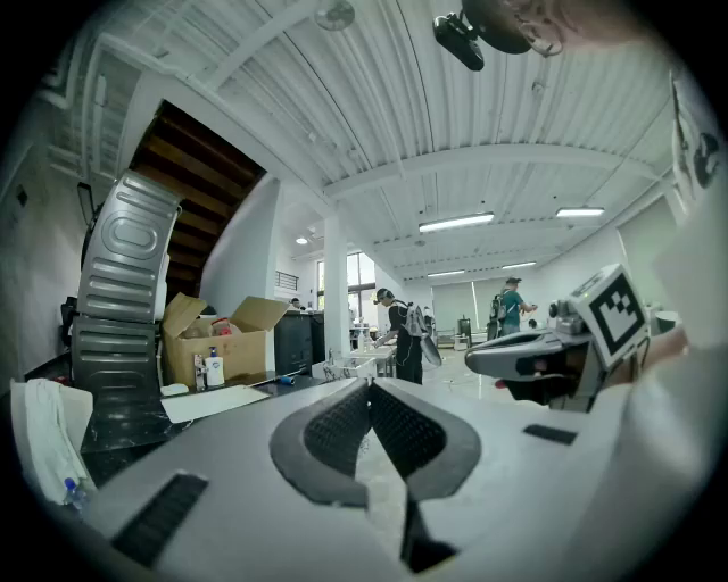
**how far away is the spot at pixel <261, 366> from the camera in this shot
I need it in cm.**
Estimated at 97.7 cm.

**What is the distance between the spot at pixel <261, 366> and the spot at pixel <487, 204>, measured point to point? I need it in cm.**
356.5 cm or so.

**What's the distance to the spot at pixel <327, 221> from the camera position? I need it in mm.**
The depth is 2313 mm.

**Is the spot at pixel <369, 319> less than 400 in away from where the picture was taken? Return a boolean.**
true

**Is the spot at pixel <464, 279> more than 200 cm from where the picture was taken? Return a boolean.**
true

